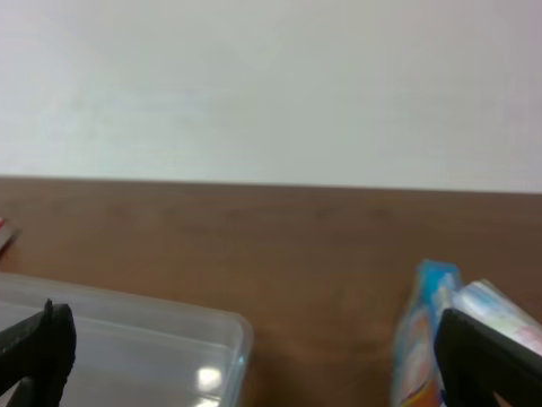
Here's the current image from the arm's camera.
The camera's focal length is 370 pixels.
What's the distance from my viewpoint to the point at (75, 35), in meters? about 0.554 m
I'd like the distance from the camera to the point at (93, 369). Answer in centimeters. about 33.3 cm
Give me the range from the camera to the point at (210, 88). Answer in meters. about 0.574 m
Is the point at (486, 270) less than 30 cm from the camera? no
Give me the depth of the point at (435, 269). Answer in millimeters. about 293 mm
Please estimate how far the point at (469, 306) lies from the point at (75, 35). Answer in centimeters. about 64.5 cm
